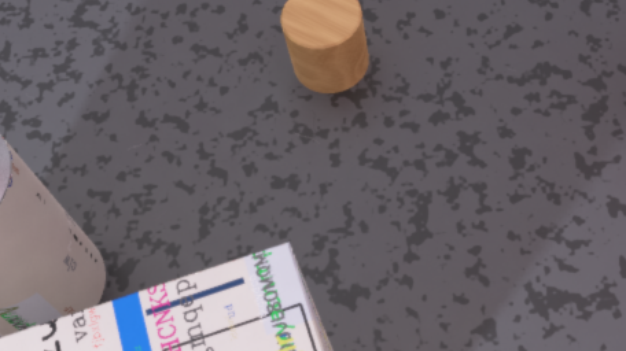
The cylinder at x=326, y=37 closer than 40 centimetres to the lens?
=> no
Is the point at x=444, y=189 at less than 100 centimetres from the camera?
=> yes
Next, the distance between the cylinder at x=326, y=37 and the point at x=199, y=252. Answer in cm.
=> 13.4
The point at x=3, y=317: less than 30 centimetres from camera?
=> no
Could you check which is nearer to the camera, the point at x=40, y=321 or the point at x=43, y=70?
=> point at x=40, y=321
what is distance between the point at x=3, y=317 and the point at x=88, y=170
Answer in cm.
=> 11.4
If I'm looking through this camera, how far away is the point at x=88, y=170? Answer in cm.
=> 54.4
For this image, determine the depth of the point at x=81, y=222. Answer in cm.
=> 52.8
